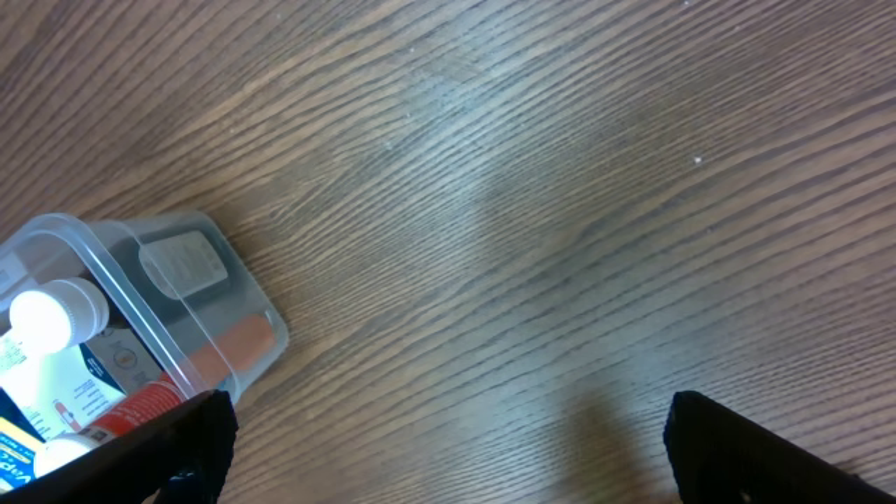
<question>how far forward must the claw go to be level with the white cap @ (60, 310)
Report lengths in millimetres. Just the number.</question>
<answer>92</answer>
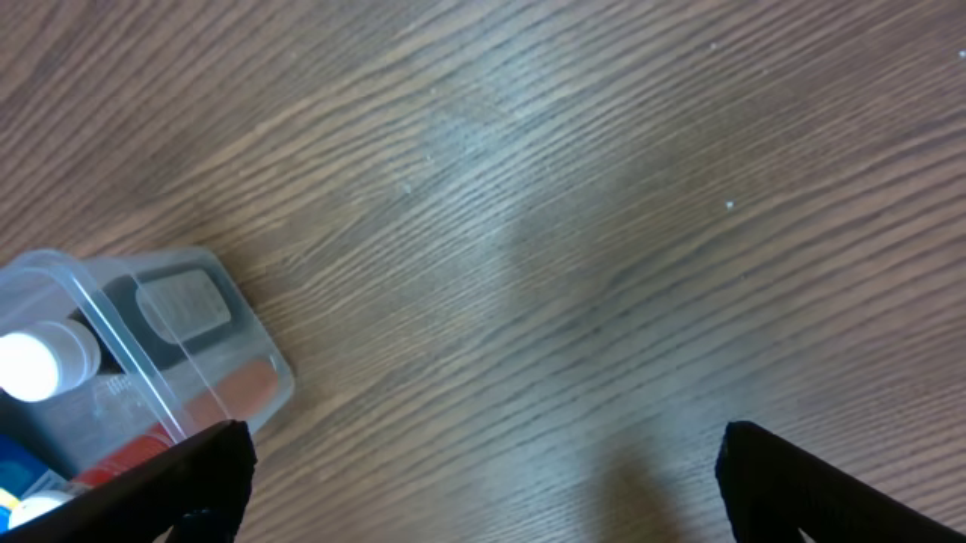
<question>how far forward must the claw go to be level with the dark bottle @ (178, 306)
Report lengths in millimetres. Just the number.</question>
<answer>148</answer>
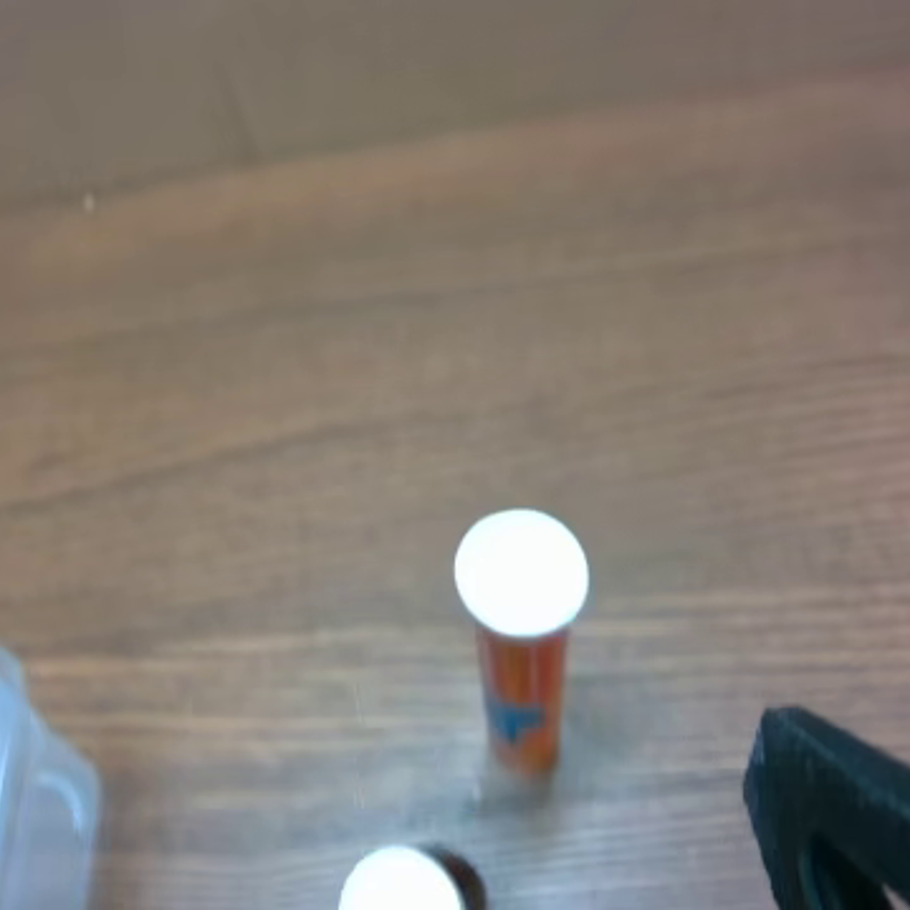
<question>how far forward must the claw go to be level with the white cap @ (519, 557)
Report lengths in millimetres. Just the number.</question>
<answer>119</answer>
